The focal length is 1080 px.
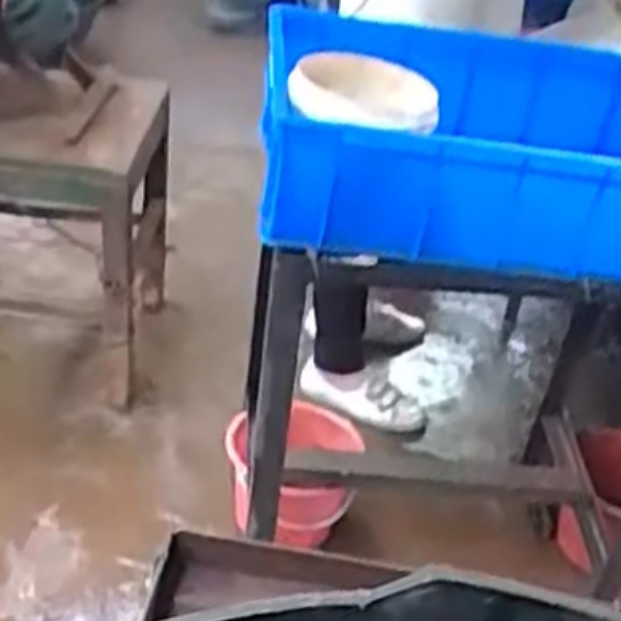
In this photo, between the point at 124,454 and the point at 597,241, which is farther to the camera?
the point at 124,454

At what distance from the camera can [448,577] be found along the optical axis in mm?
457

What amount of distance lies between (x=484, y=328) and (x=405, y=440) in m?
0.417

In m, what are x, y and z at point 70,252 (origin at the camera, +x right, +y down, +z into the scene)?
(-0.520, -0.125, 2.344)

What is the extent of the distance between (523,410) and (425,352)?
240 millimetres

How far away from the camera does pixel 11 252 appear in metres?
2.340

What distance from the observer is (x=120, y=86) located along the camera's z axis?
1.918m

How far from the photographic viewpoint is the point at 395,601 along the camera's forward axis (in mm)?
465

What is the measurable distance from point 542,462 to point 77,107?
99.2 centimetres

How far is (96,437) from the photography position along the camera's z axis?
5.856ft

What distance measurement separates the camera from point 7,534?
1742 mm

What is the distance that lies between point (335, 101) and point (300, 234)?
0.144m

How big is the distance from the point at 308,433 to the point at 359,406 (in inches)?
12.62

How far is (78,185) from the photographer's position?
1.799 metres

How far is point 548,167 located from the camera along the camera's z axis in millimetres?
1092

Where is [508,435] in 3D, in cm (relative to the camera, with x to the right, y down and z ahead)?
(39.5, 24.9, 213.6)

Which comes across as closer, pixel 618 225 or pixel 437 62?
pixel 618 225

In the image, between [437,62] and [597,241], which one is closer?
[597,241]

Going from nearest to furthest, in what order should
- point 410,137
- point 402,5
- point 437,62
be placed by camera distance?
point 410,137, point 437,62, point 402,5

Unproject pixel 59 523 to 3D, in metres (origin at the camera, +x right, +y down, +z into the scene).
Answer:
(-0.412, 0.349, 1.742)

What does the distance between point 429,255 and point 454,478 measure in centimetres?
66.1

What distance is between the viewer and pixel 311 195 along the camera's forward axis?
3.600 feet

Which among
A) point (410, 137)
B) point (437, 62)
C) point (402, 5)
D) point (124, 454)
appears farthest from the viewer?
point (124, 454)
